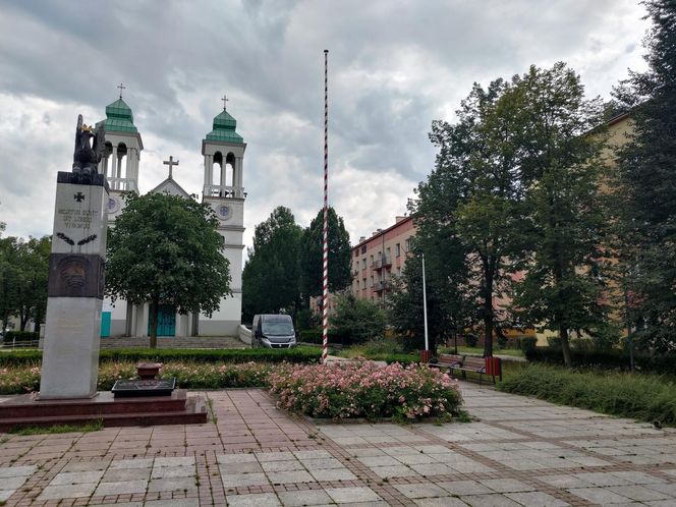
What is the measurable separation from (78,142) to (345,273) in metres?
41.5

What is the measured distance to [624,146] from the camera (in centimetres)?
1781

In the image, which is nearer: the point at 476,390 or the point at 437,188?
the point at 476,390

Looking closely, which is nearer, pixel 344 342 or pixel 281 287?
pixel 344 342

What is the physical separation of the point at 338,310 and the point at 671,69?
25.1m

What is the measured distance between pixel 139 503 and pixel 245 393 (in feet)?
27.9

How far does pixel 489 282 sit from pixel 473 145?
6.87m

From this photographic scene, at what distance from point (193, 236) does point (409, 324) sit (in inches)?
470

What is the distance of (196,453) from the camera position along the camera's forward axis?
690cm

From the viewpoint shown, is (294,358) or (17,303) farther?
(17,303)

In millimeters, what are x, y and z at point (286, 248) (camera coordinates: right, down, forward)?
(-5348, -477, 55469)

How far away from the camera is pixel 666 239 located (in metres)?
15.7

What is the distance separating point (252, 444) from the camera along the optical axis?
7535 mm

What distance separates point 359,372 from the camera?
426 inches

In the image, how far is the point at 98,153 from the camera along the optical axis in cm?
1077

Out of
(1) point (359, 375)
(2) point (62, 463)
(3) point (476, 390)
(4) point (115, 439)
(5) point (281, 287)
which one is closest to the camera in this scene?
(2) point (62, 463)

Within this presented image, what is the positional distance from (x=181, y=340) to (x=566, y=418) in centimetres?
2926

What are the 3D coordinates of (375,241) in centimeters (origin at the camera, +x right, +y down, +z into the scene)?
(427, -134, 6122)

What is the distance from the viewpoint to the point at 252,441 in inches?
305

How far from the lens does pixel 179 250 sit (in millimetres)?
25797

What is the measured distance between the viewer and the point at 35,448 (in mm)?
7180

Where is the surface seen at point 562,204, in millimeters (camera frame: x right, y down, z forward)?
(8011, -1762, 19031)

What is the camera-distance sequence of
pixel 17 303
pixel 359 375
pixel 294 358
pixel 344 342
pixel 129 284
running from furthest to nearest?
pixel 17 303, pixel 344 342, pixel 129 284, pixel 294 358, pixel 359 375
